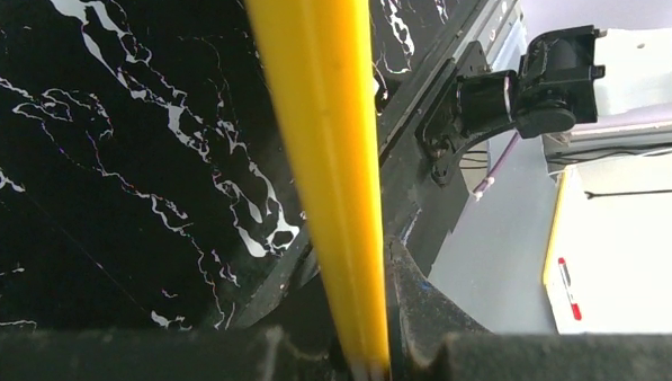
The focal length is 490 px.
Prompt: Report the depth value at the surface at (427, 263). (Unit: inches)
Response: 17.8

Prompt: Tell me how far into the scene the surface at (44, 203) sits, measured from the camera. (Unit: inches)
Response: 8.3

Prompt: Work out how far the surface at (499, 180) is from the camera's viewpoint. (Unit: inches)
Response: 24.1

Prompt: Tell me the distance from the viewpoint to the surface at (589, 317). (Unit: inches)
Response: 35.7

Prompt: Which has the lower depth value, the surface at (128, 67) or the surface at (251, 123)?
Response: surface at (128, 67)

Prompt: camera to the surface at (438, 320) distance pls
(Unit: inches)
Response: 3.2

Prompt: In three-dimensional space, how far apart are the surface at (251, 123) and the surface at (44, 203)? (Unit: inches)
Response: 4.7

